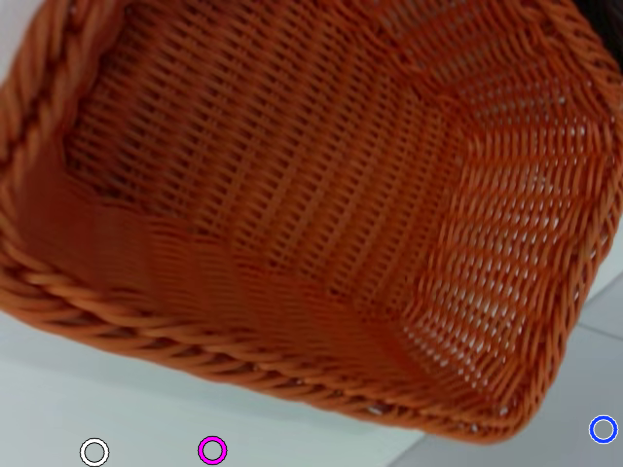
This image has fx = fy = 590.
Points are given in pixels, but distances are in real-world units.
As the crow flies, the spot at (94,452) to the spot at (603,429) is 30.0 cm.
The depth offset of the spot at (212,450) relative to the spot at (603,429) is -6.4 cm.
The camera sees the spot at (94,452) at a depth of 27.6 cm.
